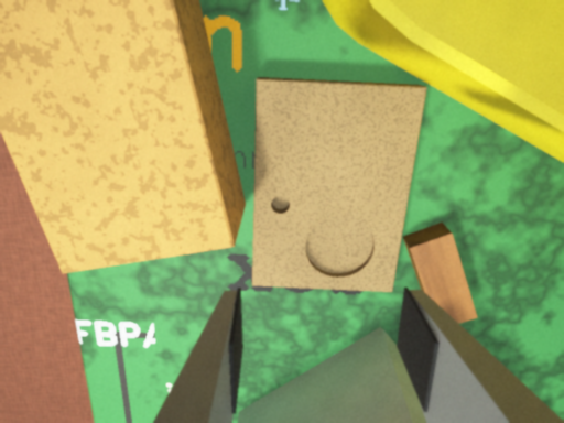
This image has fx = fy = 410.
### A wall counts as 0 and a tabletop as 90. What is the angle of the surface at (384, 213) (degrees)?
90°

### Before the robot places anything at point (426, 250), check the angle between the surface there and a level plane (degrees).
0°

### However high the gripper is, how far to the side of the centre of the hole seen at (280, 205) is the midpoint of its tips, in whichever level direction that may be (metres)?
0.013 meters

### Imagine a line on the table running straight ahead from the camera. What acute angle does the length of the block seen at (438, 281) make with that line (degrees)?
25°

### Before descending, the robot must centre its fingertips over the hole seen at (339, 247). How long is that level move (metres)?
0.033 meters

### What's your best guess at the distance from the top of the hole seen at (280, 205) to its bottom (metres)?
0.006 meters

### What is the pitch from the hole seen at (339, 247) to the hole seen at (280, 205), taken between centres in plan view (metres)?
0.034 meters

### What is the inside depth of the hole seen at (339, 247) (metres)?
0.004 meters

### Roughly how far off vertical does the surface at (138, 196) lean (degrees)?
90°

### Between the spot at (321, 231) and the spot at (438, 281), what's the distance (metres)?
0.060 meters

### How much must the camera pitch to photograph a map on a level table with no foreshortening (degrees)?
22°

